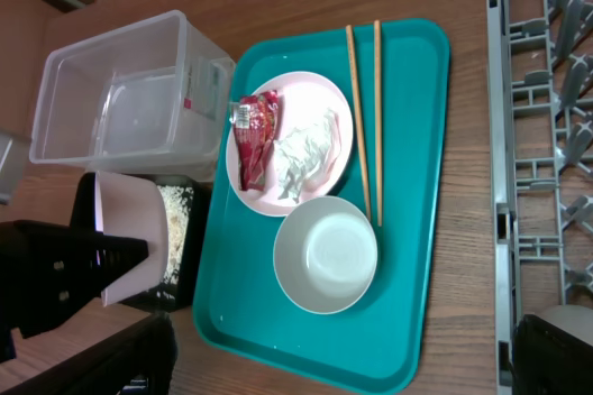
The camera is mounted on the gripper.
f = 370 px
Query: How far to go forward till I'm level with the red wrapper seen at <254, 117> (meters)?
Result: 0.408m
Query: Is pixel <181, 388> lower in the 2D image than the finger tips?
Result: yes
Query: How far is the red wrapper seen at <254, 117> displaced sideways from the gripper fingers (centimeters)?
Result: 11.9cm left
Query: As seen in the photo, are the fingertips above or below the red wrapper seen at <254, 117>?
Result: below
